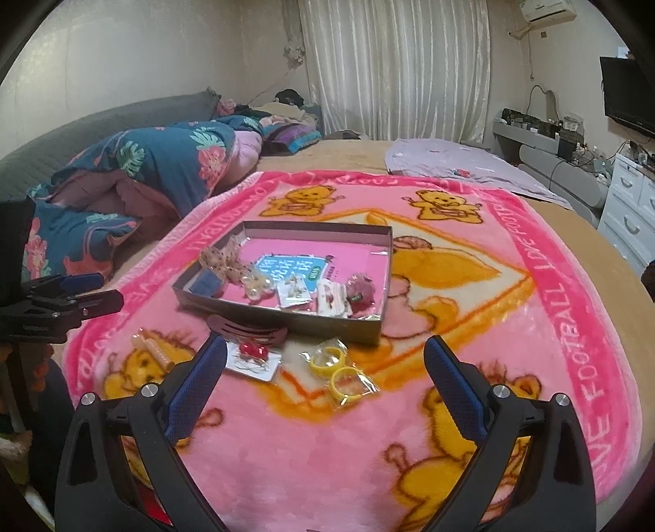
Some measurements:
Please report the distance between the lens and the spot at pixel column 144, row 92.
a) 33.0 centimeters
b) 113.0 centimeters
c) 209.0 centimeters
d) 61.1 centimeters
b

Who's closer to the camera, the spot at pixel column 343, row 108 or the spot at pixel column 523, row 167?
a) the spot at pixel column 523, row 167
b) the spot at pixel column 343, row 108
a

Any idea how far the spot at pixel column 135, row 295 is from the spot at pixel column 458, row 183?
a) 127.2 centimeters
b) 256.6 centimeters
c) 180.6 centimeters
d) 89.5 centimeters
d

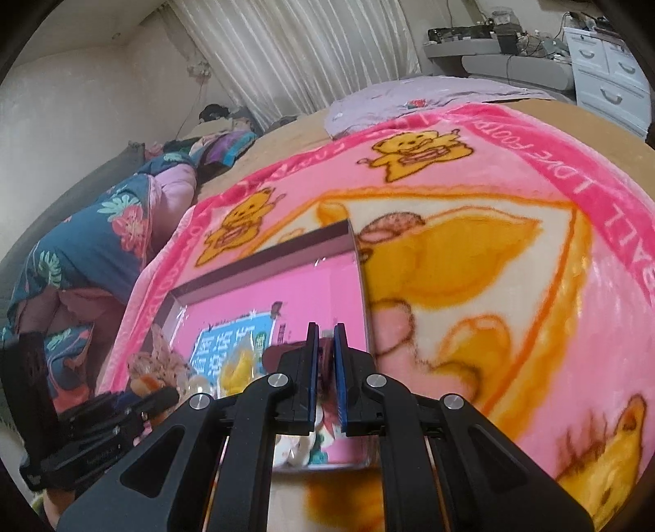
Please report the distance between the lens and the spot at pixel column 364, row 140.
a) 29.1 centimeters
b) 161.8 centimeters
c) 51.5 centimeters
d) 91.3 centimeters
c

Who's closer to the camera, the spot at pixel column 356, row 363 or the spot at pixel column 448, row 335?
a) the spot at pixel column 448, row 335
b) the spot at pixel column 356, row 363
b

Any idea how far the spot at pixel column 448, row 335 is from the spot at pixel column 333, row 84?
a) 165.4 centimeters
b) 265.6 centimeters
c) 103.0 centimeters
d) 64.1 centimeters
b

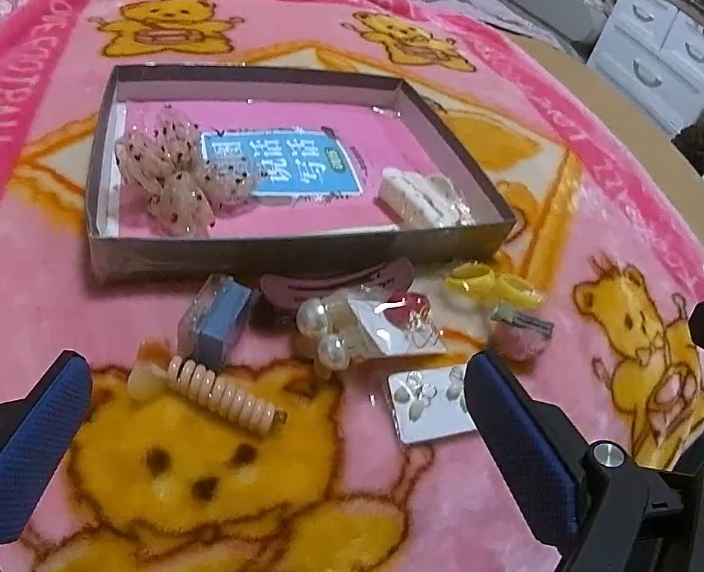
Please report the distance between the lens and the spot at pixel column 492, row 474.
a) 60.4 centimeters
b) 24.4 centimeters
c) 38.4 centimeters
b

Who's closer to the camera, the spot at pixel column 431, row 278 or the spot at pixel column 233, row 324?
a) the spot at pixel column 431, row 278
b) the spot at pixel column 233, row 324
b

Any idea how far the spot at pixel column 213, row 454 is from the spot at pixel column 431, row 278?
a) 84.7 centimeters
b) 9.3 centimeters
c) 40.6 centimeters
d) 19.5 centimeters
d

